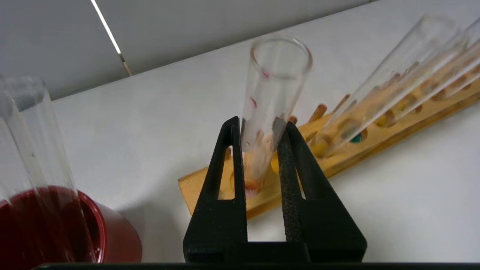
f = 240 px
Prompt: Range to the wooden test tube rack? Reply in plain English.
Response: The wooden test tube rack sits about 18.4 cm away.

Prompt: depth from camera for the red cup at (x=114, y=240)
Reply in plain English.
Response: Approximately 16.5 cm.

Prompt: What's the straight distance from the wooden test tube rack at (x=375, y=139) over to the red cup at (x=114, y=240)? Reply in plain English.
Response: Close to 20.3 cm.

